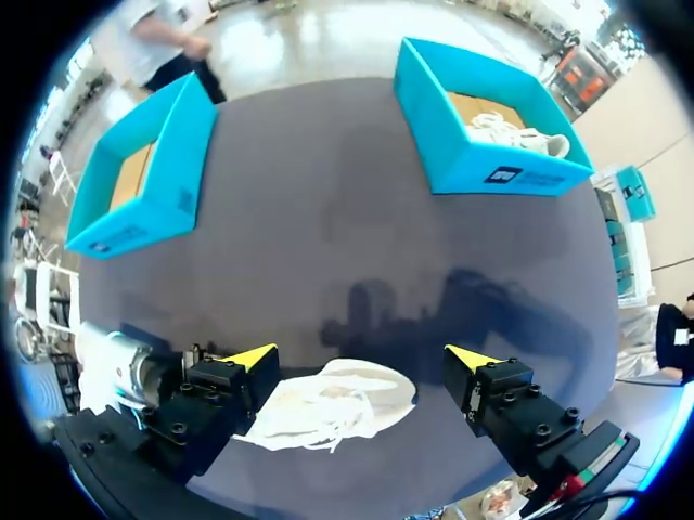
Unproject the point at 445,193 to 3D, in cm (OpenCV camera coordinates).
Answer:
(13.8, -12.2, 35.1)

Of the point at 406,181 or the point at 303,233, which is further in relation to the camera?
the point at 406,181

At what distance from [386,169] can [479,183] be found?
156mm

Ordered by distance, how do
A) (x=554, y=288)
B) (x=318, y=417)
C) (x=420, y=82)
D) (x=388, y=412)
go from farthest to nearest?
(x=554, y=288) > (x=420, y=82) > (x=388, y=412) > (x=318, y=417)

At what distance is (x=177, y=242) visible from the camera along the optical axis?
0.308 metres

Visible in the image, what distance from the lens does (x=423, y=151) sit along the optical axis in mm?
341

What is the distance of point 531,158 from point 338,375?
39.8cm

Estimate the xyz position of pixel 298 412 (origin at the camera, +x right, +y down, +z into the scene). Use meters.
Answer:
(-0.069, 0.159, 0.206)

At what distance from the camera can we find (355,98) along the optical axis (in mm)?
380

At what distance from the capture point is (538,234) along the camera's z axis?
0.359 meters

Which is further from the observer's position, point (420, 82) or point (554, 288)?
point (554, 288)

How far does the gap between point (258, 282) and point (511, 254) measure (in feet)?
1.382

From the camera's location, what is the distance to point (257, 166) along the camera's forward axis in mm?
340

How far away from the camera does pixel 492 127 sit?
0.943 ft

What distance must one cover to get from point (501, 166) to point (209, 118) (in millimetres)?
555

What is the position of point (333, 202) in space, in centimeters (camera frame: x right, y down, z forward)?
(-4.4, -9.8, 33.7)

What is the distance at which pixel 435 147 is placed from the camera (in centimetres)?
29.8

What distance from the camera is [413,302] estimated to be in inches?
12.62

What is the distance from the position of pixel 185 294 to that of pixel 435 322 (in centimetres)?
40.3

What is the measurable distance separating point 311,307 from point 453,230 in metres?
0.248

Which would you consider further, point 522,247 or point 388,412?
point 522,247

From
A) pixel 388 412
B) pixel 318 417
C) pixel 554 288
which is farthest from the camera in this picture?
pixel 554 288

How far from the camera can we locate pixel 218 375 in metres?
0.065
